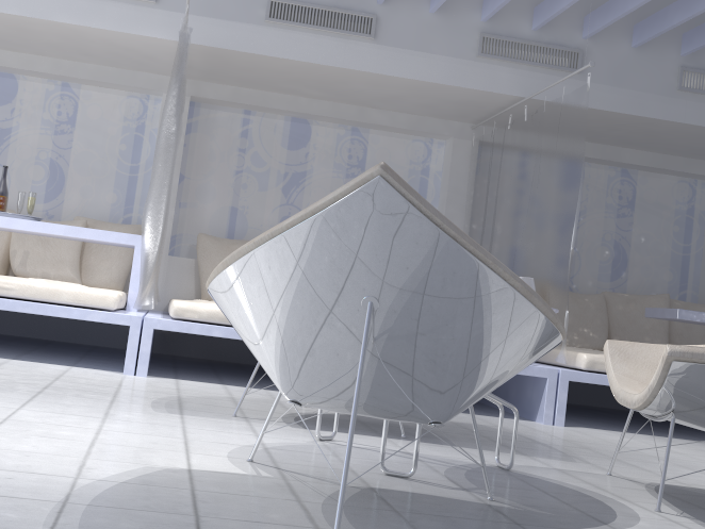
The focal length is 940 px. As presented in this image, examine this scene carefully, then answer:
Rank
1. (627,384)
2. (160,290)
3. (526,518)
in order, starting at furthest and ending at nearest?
(160,290) > (627,384) > (526,518)

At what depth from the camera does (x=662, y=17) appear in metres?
6.03

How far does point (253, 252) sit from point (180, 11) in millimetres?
4107

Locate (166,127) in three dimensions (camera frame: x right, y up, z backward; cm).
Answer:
(-97, 72, -485)

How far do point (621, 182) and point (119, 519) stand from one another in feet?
21.4

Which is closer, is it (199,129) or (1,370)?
(1,370)

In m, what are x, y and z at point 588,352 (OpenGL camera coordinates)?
(1.34, -0.50, -5.53)

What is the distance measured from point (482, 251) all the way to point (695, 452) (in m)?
3.12

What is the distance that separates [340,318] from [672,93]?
502 cm

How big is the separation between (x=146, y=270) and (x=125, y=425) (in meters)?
1.90

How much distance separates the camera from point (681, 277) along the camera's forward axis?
25.3ft

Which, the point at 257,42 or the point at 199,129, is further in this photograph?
the point at 199,129

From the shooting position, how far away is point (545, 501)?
2.64 metres

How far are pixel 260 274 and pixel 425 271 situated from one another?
38 centimetres

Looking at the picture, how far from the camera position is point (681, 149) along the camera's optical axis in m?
7.28

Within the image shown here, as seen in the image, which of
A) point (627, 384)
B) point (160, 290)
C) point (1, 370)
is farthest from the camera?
point (160, 290)

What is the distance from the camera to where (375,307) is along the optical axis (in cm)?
206

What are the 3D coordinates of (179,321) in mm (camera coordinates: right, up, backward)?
(-876, -291, -4747)

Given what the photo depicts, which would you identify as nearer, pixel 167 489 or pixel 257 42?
pixel 167 489

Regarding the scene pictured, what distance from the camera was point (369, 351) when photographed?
83.4 inches

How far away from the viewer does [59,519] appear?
66.7 inches

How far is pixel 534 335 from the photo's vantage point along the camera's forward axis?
7.10ft

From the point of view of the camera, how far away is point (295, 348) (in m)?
2.17
